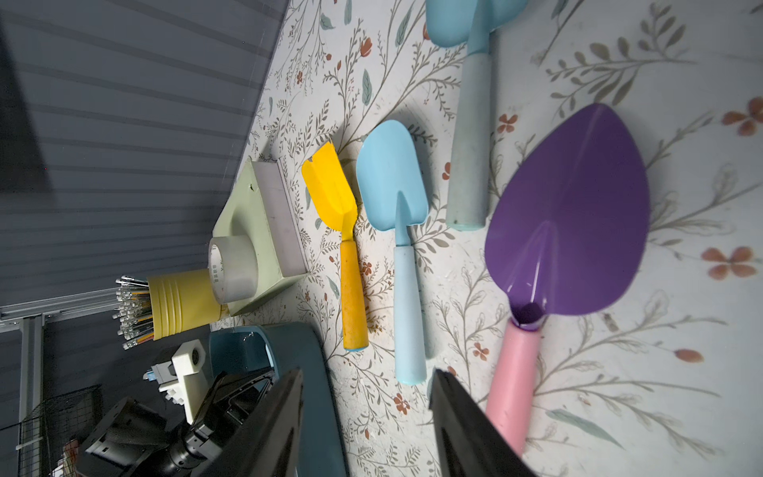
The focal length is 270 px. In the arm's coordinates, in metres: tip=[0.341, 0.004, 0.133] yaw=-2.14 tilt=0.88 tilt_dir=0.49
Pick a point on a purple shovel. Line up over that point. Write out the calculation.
Purple shovel: at (565, 242)
Going straight down, the gripper lands at: (506, 305)
Gap right in the picture: about 0.036 m
Gap up in the picture: about 0.044 m
Picture right, in the arm's axes = (cos(yaw), sin(yaw)) = (cos(-2.14), sin(-2.14)) = (-0.539, -0.842)
Picture up, in the arm's axes = (-sin(yaw), cos(yaw)) = (0.842, -0.539)
Move = gap right * picture right + gap up * picture up = 0.036 * (-0.539, -0.842) + 0.044 * (0.842, -0.539) = (0.018, -0.054) m
Goal = tip + move = (0.341, 0.004) + (0.018, -0.054) = (0.359, -0.050) m
Distance to move = sqrt(0.018^2 + (-0.054)^2) = 0.057 m
Lined up already (within 0.02 m)? 0.057 >= 0.02, so no
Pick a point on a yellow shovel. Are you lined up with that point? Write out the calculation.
Yellow shovel: at (322, 173)
Going straight down, the gripper lands at: (506, 305)
Gap right in the picture: about -0.193 m
Gap up in the picture: about 0.098 m
Picture right, in the arm's axes = (cos(yaw), sin(yaw)) = (cos(-2.14), sin(-2.14)) = (-0.539, -0.842)
Picture up, in the arm's axes = (-sin(yaw), cos(yaw)) = (0.842, -0.539)
Move = gap right * picture right + gap up * picture up = -0.193 * (-0.539, -0.842) + 0.098 * (0.842, -0.539) = (0.187, 0.110) m
Goal = tip + move = (0.341, 0.004) + (0.187, 0.110) = (0.528, 0.114) m
Distance to move = sqrt(0.187^2 + 0.110^2) = 0.217 m
Lined up (within 0.02 m)? 0.217 >= 0.02, so no
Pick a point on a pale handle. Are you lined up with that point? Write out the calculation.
Pale handle: at (510, 400)
Going straight down, the gripper lands at: (506, 305)
Gap right in the picture: about 0.012 m
Gap up in the picture: about -0.045 m
Picture right, in the arm's axes = (cos(yaw), sin(yaw)) = (cos(-2.14), sin(-2.14)) = (-0.539, -0.842)
Picture up, in the arm's axes = (-sin(yaw), cos(yaw)) = (0.842, -0.539)
Move = gap right * picture right + gap up * picture up = 0.012 * (-0.539, -0.842) + (-0.045) * (0.842, -0.539) = (-0.044, 0.014) m
Goal = tip + move = (0.341, 0.004) + (-0.044, 0.014) = (0.297, 0.018) m
Distance to move = sqrt((-0.044)^2 + 0.014^2) = 0.046 m
Lined up (within 0.02 m)? 0.046 >= 0.02, so no
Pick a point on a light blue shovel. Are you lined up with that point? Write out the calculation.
Light blue shovel: at (390, 184)
Going straight down, the gripper lands at: (506, 305)
Gap right in the picture: about -0.098 m
Gap up in the picture: about 0.081 m
Picture right, in the arm's axes = (cos(yaw), sin(yaw)) = (cos(-2.14), sin(-2.14)) = (-0.539, -0.842)
Picture up, in the arm's axes = (-sin(yaw), cos(yaw)) = (0.842, -0.539)
Move = gap right * picture right + gap up * picture up = -0.098 * (-0.539, -0.842) + 0.081 * (0.842, -0.539) = (0.121, 0.039) m
Goal = tip + move = (0.341, 0.004) + (0.121, 0.039) = (0.462, 0.043) m
Distance to move = sqrt(0.121^2 + 0.039^2) = 0.127 m
Lined up (within 0.02 m)? 0.127 >= 0.02, so no
